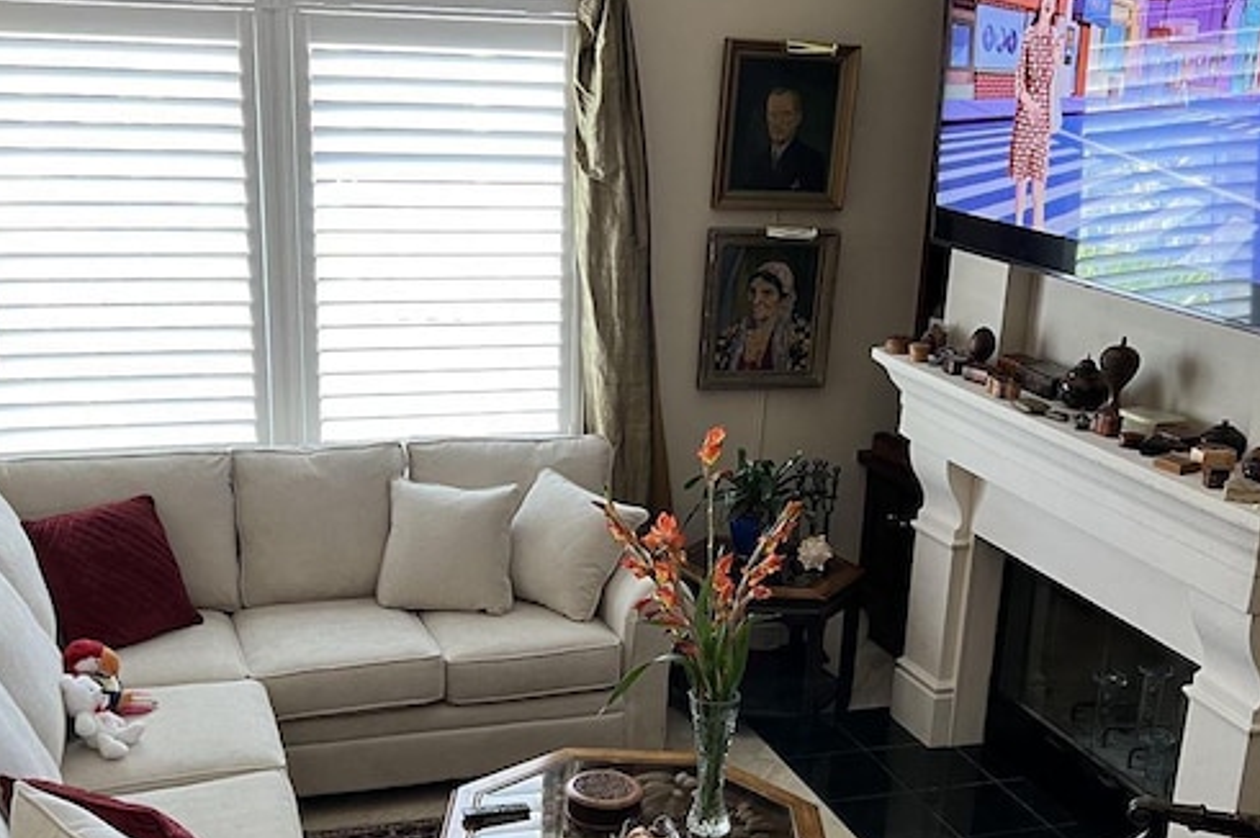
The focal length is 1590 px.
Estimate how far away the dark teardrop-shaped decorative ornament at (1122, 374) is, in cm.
431.2
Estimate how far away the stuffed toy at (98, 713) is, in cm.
413.3
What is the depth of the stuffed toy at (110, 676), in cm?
430.9
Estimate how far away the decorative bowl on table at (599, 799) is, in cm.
389.3
